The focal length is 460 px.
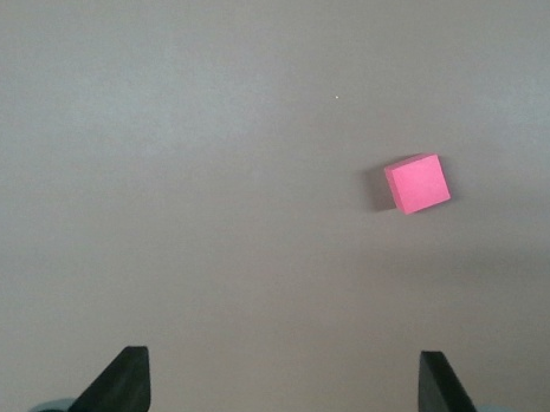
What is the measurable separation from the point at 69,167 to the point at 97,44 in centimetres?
17.0

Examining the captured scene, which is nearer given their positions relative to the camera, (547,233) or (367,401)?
(547,233)

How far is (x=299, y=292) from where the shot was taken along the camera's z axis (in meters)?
0.65

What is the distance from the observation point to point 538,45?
22.55 inches

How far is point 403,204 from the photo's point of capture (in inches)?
21.96

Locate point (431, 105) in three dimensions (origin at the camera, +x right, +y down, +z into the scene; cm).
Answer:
(20.9, -13.5, 59.6)

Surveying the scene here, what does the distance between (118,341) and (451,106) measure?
1.875 ft

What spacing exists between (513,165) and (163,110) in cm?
48.0

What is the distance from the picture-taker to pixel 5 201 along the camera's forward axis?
26.19 inches

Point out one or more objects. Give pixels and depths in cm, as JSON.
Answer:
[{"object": "red cube", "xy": [416, 182], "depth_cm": 55.2}]

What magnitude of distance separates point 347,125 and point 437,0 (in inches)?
7.86

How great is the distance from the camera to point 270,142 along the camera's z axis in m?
0.62

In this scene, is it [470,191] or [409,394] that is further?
[409,394]

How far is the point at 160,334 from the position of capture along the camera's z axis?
0.67 meters

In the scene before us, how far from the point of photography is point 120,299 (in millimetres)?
671

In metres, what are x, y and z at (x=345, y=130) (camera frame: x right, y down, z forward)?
(0.096, -0.102, 0.611)

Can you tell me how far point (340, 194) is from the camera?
623mm
